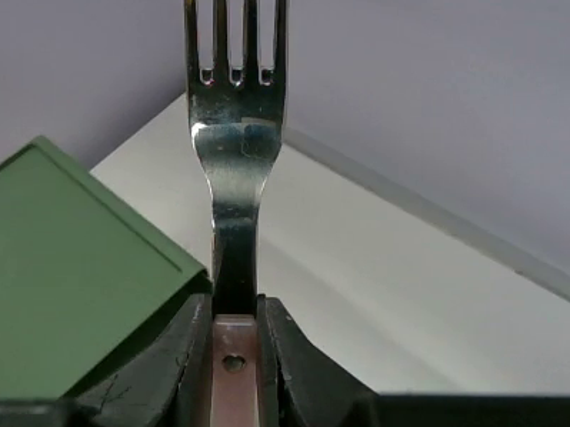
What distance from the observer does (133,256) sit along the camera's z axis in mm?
375

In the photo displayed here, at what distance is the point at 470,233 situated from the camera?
0.63 meters

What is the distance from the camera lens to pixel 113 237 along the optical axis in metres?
0.38

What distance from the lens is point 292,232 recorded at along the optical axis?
645mm

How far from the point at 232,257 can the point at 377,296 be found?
1.550ft

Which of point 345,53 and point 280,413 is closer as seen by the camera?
point 280,413

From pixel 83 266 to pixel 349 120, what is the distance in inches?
15.11

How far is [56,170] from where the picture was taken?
0.43m

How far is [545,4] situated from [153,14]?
1.595ft

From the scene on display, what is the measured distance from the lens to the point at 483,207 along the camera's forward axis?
23.96 inches

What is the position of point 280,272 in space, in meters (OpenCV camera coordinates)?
(-0.005, 0.064, 0.614)

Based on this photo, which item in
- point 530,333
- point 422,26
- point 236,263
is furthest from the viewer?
point 530,333

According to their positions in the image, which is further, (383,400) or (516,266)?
(516,266)

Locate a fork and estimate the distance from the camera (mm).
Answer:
(237,103), 136 mm

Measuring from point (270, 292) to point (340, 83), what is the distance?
239 millimetres

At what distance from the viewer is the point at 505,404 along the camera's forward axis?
0.04 m

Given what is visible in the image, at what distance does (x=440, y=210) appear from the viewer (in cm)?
65.1

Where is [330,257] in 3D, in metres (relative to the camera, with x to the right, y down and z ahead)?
(0.049, 0.049, 0.620)
